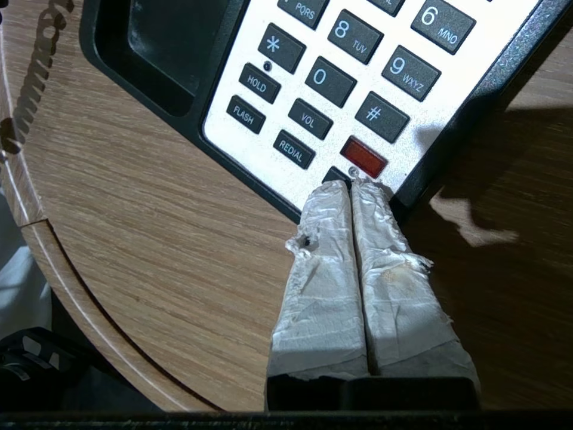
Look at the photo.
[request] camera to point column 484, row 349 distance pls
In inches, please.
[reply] 5.8 in, roughly.
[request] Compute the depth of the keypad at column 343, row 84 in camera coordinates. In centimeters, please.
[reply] Around 11.1 cm.
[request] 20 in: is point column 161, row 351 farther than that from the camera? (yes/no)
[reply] No
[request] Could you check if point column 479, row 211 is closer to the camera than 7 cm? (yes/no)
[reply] No
